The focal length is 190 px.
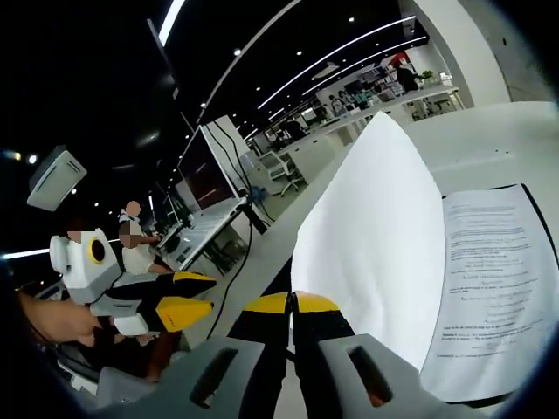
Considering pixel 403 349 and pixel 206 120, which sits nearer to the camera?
pixel 403 349

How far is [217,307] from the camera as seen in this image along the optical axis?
363 mm

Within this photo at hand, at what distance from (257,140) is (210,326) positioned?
5.372 meters

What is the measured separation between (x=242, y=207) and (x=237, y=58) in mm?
3112

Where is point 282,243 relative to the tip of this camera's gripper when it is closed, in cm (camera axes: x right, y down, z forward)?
(-1.5, 1.4, 33.4)

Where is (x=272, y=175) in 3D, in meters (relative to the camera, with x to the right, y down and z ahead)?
(-0.262, -0.715, 3.355)

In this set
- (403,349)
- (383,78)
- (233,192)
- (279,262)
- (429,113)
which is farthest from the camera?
(383,78)

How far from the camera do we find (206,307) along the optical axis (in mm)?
127

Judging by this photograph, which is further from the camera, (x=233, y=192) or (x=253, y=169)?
(x=253, y=169)

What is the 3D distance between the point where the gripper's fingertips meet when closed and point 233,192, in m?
0.398

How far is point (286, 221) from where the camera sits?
0.570m

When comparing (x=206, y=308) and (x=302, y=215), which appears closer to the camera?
(x=206, y=308)

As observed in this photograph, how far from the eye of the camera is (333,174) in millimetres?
702

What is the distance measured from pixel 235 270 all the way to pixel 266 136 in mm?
5158

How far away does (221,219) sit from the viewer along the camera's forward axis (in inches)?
18.04

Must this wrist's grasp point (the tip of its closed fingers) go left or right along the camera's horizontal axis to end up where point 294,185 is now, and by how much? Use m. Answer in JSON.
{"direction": "right", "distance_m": 0.136}

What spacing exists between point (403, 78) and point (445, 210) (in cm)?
446.9

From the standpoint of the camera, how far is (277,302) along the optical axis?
9.1 cm

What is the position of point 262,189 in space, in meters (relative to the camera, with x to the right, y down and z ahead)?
(-0.521, -0.504, 3.859)

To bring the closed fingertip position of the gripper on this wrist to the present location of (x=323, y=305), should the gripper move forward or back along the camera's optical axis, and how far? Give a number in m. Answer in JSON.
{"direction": "back", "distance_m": 0.037}

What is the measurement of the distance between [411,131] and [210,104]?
13.535 ft

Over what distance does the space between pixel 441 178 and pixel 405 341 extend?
332mm

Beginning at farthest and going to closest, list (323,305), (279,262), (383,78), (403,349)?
(383,78)
(279,262)
(403,349)
(323,305)

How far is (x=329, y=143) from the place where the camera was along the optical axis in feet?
7.810

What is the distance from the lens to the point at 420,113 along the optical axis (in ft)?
9.201

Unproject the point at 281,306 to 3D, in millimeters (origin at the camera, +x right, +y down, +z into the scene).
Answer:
(-3, 48, 87)

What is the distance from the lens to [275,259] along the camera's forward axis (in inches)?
16.35
